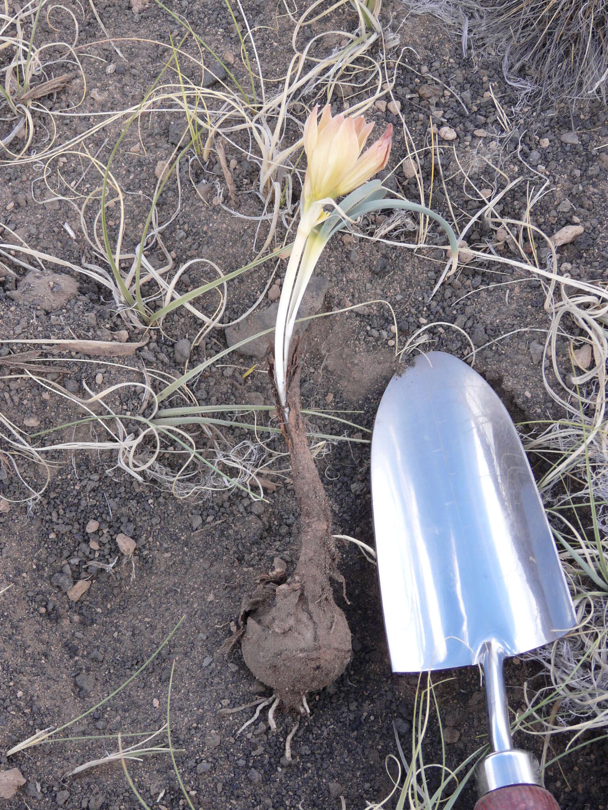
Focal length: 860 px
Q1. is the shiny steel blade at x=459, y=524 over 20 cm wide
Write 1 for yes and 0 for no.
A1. 0

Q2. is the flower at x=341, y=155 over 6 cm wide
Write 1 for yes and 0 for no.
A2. 0

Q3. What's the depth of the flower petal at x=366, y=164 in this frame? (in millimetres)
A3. 377 mm

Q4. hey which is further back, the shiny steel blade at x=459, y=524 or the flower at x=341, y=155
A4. the shiny steel blade

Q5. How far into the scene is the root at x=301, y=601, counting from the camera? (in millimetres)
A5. 419 mm

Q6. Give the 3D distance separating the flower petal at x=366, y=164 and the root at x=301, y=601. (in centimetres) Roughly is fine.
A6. 21 cm

